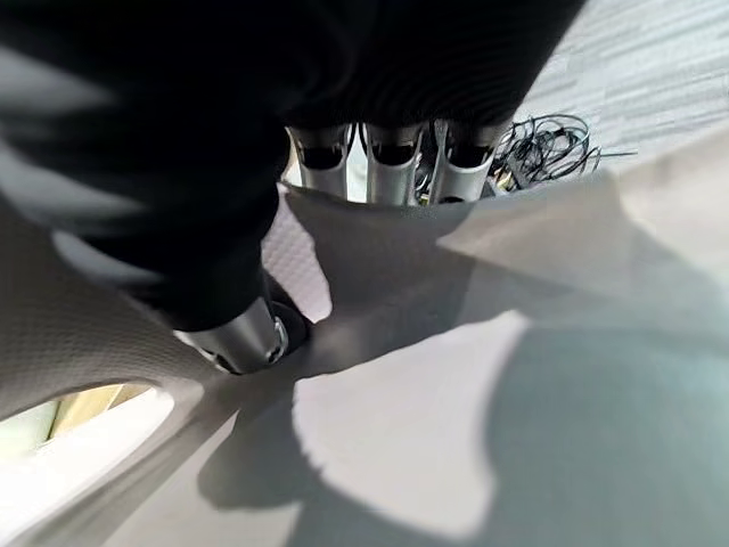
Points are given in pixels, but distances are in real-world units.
The spot at pixel (461, 320) lies at a distance from the spot at pixel (558, 472) of about 4.7 cm.
The spot at pixel (88, 89) lies at a distance from the spot at pixel (475, 60) of about 6.0 cm.
The spot at pixel (714, 155) lies at a distance from the spot at pixel (47, 484) of about 23.7 cm.
Checking the spot at pixel (475, 60) against the spot at pixel (440, 474), the one with less depth is the spot at pixel (475, 60).
The camera sees the spot at pixel (461, 320) at a depth of 11.5 cm.
The distance from the camera to the spot at pixel (88, 89) is 4.1 cm.
The z-distance from the camera to the spot at pixel (558, 472) is 8.0 cm.
The distance from the camera to the spot at pixel (47, 484) is 10.9 cm.
